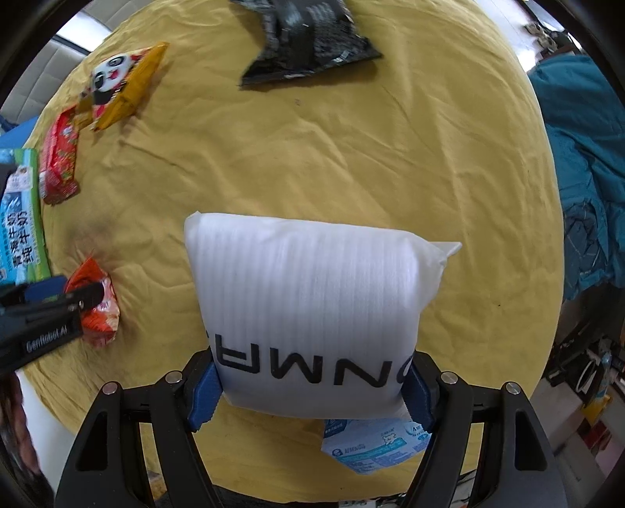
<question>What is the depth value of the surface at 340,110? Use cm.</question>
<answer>17.7 centimeters</answer>
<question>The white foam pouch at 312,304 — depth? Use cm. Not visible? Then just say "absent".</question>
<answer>8.2 centimeters</answer>
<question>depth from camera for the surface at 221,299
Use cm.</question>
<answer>8.5 centimeters</answer>
